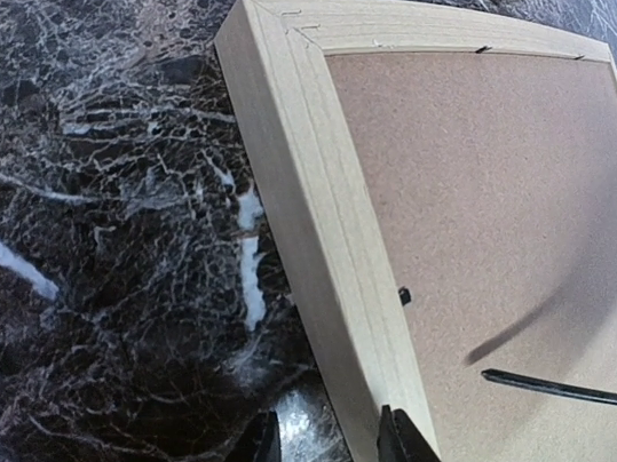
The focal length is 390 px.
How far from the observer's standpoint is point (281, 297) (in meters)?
0.112

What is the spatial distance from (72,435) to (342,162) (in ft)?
0.328

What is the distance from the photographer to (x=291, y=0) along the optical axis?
0.093 meters

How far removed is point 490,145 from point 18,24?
0.166 m

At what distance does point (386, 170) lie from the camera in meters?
0.115

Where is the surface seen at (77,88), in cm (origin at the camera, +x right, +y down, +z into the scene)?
(-6.1, -3.7, 8.7)

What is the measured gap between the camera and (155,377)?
93 millimetres

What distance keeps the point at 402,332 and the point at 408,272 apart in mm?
24

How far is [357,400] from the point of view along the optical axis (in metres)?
0.101

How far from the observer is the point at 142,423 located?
0.294 ft

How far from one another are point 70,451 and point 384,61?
0.481 feet

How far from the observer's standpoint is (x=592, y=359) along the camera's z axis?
184mm

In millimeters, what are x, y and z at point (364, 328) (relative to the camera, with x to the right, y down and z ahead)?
(14, 24, 94)

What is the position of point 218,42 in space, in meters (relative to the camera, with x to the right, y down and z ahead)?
(-0.027, -0.054, 0.103)

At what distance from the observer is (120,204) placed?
92 millimetres

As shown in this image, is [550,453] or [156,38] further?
[550,453]

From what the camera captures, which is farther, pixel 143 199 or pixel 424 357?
pixel 424 357

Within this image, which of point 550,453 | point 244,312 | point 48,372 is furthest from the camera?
point 550,453

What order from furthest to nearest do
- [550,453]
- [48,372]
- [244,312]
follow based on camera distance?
[550,453] → [244,312] → [48,372]

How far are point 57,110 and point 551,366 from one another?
0.218m

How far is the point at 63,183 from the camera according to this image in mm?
85

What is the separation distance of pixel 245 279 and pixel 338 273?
1.13 inches

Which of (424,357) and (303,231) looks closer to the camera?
(303,231)
